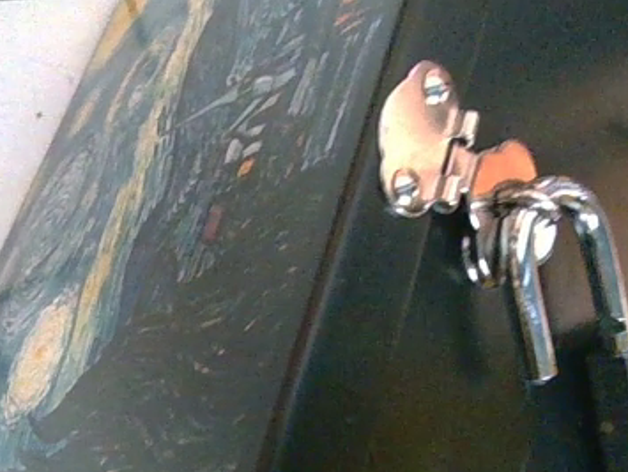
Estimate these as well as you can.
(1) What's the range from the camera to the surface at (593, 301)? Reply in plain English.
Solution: I'd estimate 11.2cm.
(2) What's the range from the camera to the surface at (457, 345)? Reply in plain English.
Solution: I'd estimate 9.5cm.
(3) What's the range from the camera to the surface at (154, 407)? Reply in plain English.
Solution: I'd estimate 9.5cm.
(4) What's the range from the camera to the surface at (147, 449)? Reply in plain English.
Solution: I'd estimate 9.1cm.
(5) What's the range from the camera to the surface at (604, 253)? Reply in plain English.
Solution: I'd estimate 10.6cm.
